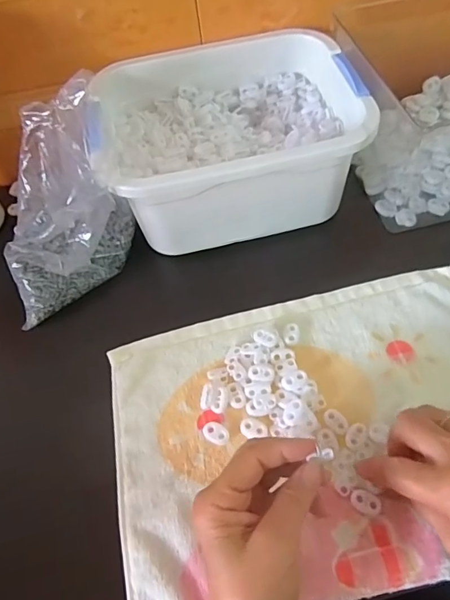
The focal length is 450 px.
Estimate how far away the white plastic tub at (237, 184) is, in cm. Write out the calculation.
Edges: (101, 148), (369, 93)
Actual span: about 27.6 cm
Span in the image = sqrt((369 - 101)^2 + (148 - 93)^2) = 274 px
Distance from the camera = focal length * actual span / span in the image = 450 * 27.6 / 274 = 45.3 cm
